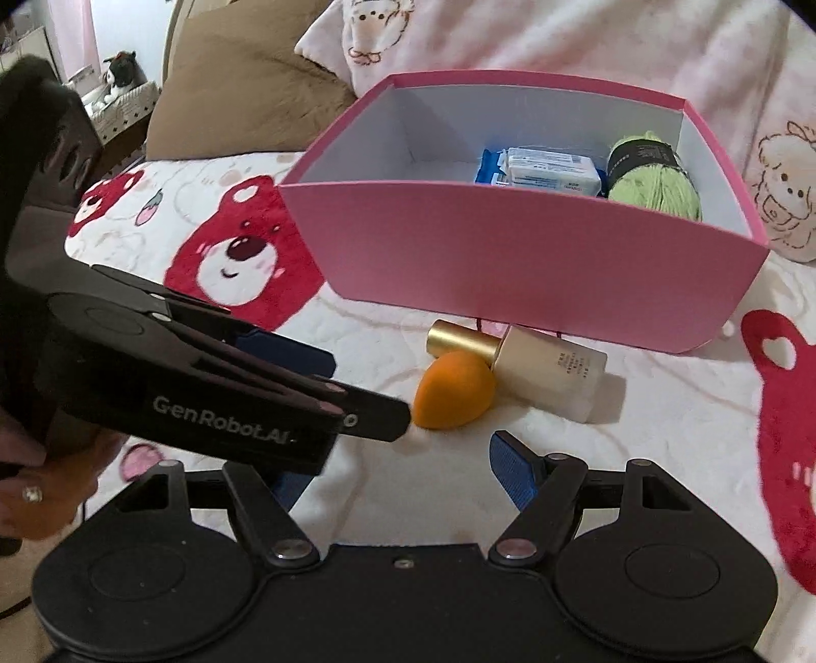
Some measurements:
Query: If a zoomed-in crop is centered on the orange sponge and I want it on the green yarn ball instead, which way do I slide the crop, right or left?
Result: Right.
Query: Suppose the green yarn ball is centered in the frame; which way should the camera turn to center the orange sponge instead, right or left?
Result: Left.
